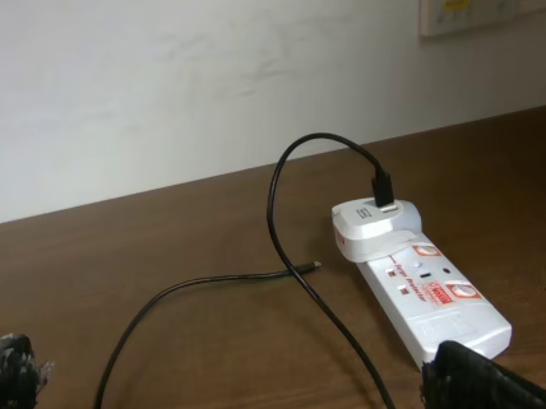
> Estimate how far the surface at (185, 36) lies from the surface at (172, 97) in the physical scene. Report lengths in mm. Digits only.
83
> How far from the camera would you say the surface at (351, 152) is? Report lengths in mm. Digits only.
642
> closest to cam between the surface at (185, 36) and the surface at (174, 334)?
surface at (174, 334)
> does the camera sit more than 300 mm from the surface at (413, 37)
Yes.
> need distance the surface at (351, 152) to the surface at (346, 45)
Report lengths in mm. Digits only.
154
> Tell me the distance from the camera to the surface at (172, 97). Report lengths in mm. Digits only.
570
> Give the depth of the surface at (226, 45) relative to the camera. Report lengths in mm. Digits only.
553
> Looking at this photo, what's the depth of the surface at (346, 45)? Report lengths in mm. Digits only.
588
